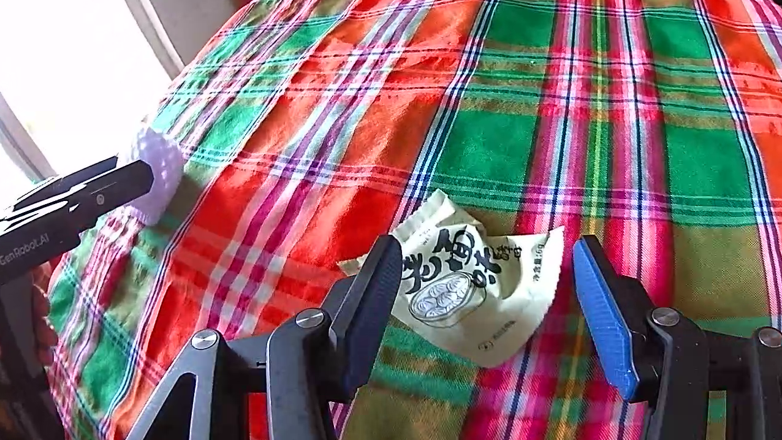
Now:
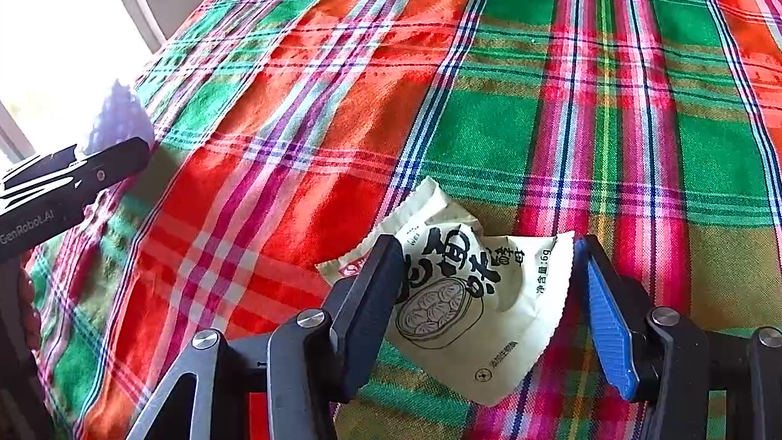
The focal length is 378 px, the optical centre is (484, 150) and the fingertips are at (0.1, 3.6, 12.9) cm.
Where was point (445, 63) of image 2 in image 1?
[452, 85]
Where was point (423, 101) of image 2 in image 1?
[432, 120]
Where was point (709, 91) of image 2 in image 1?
[697, 102]
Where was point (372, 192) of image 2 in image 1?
[387, 201]
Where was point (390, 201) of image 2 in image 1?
[404, 210]
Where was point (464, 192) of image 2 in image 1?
[469, 201]
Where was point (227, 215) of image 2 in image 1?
[256, 225]
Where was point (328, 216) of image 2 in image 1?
[348, 223]
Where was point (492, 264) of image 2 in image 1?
[494, 258]
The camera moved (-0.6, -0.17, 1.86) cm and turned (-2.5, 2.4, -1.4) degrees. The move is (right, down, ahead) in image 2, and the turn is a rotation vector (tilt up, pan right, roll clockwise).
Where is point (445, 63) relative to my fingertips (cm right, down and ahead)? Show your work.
In image 1: (452, 85)
Lens distortion: small
Without the rotation = (452, 85) rotated by (2.5, -2.4, 1.4) degrees = (437, 67)
Parallax in x = 437 − 445 = -8 px, too small to triangulate
Depth by eye ≈ 19.2 cm
Right of the camera = (x − centre x) × depth / focal length = (445 − 484) × 19.2 / 378 = -2.0 cm
Down from the camera = (y − centre y) × depth / focal length = (63 − 150) × 19.2 / 378 = -4.4 cm
From the fingertips = (right, down, depth) − fingertips = (-2.0, -4.4, 19.2) − (0.1, 3.6, 12.9) = (-2.1, -8.0, 6.3) cm
Between the fingers? no
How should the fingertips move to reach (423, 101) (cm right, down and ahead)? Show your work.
In image 1: (432, 120)
Lens distortion: small
Without the rotation = (432, 120) rotated by (2.5, -2.4, 1.4) degrees = (416, 102)
Parallax in x = 416 − 423 = -7 px, too small to triangulate
Depth by eye ≈ 17.7 cm
Right of the camera = (x − centre x) × depth / focal length = (423 − 484) × 17.7 / 378 = -2.9 cm
Down from the camera = (y − centre y) × depth / focal length = (101 − 150) × 17.7 / 378 = -2.3 cm
From the fingertips = (right, down, depth) − fingertips = (-2.9, -2.3, 17.7) − (0.1, 3.6, 12.9) = (-3.0, -5.9, 4.8) cm
Between the fingers? no
